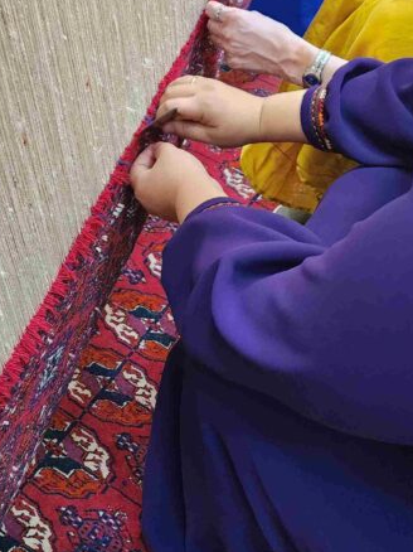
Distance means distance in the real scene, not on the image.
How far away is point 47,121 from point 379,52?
0.61m

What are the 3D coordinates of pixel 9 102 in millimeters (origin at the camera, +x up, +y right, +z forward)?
(127, -145, 664)

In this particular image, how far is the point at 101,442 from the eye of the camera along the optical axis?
143 cm

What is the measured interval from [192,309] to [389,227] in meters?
0.27

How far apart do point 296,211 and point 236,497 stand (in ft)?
1.87

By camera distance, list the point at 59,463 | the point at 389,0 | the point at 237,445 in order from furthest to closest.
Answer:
the point at 59,463
the point at 389,0
the point at 237,445

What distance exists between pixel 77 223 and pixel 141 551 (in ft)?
1.97

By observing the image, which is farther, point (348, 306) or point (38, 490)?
point (38, 490)

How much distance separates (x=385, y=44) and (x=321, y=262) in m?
0.58

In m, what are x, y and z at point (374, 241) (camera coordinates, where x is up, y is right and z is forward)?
(0.03, 0.12, 0.66)

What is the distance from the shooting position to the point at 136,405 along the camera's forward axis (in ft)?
4.84

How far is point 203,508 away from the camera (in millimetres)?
1073

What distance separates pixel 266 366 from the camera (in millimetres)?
763

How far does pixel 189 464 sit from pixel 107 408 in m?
0.41

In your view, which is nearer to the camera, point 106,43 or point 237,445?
point 106,43

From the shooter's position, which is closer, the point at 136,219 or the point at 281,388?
the point at 281,388

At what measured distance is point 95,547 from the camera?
4.32 ft

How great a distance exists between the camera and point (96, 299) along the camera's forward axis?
3.62ft

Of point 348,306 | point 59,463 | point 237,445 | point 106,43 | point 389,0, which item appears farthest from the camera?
point 59,463

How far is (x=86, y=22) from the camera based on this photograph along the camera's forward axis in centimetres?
76

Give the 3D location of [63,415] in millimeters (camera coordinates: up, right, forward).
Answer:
(-212, -221, 1449)

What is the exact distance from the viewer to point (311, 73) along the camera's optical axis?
1.21 m

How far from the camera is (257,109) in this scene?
1.10m
